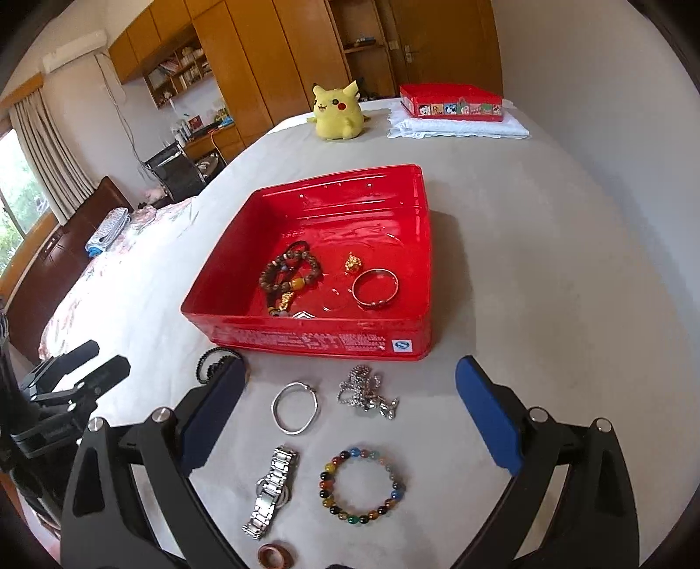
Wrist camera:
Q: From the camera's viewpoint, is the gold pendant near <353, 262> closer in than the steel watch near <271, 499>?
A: no
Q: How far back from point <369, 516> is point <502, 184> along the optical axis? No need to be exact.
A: 9 inches
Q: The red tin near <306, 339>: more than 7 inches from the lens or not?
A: yes
